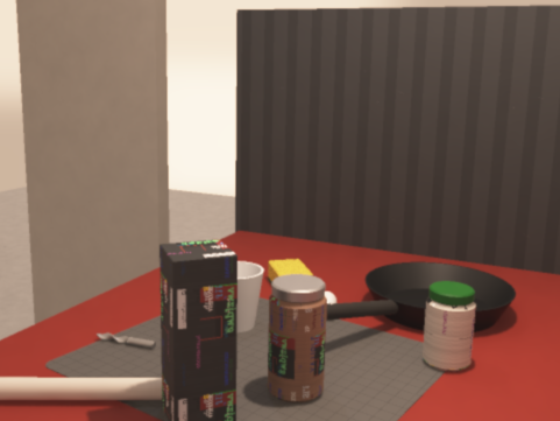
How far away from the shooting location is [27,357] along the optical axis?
2.769 ft

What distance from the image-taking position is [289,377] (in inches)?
28.54

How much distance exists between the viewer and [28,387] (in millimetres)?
723

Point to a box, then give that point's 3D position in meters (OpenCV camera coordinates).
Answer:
(198, 335), at (-0.083, 0.128, 0.652)

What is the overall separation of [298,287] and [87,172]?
1453 millimetres

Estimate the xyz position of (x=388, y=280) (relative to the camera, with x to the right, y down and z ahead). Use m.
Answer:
(0.191, 0.123, 1.106)

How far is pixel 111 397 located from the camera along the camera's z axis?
0.727 metres

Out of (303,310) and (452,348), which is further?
(452,348)

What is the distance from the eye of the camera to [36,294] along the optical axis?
7.241 feet

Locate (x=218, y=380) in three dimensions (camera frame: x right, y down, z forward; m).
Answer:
(-0.065, 0.179, 0.671)

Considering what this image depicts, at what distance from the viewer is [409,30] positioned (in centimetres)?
126.1

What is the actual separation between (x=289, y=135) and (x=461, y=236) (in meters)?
0.434

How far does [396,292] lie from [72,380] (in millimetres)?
580

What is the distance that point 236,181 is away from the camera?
1494 mm

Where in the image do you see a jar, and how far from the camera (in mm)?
[297, 337], 713 mm

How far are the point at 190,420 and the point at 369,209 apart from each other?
78.9 cm

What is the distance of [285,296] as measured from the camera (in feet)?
2.328
